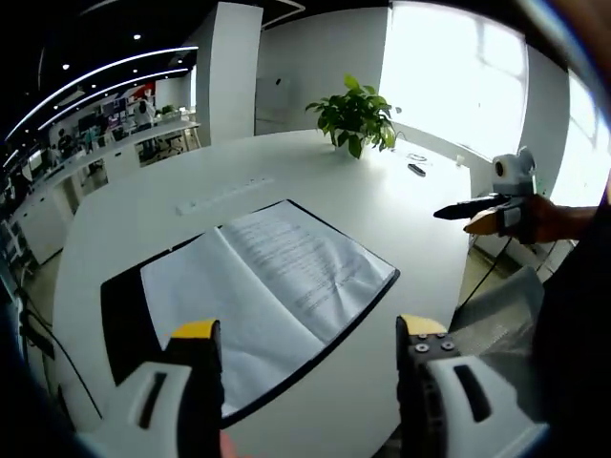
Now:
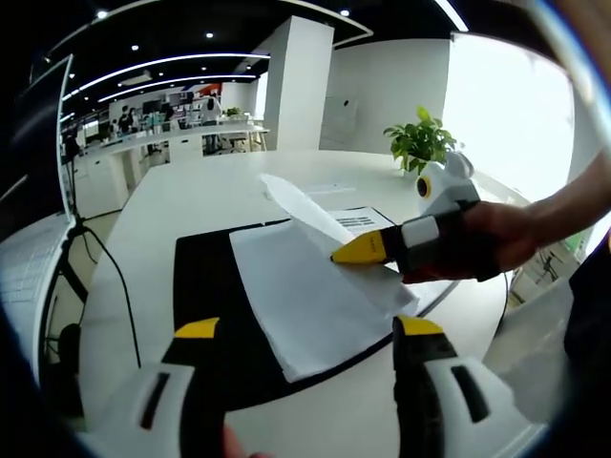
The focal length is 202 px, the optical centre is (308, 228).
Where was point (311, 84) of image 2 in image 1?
[240, 69]
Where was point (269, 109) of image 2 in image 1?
[199, 102]
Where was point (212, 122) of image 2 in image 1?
[146, 125]
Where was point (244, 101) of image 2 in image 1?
[178, 96]
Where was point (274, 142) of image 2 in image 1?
[207, 136]
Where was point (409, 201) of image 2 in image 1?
[337, 182]
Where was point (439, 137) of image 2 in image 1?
[370, 105]
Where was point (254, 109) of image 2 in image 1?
[189, 102]
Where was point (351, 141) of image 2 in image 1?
[287, 120]
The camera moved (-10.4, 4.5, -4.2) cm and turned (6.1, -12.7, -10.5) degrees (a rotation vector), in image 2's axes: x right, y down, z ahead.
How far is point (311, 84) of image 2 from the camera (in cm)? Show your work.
Same point in image 1: (240, 69)
Lens distortion: too large to triangulate
Depth by eye ≈ 237.5 cm
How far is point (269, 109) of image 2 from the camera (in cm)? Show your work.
Same point in image 1: (199, 102)
Lens distortion: too large to triangulate
Depth by eye ≈ 260.9 cm
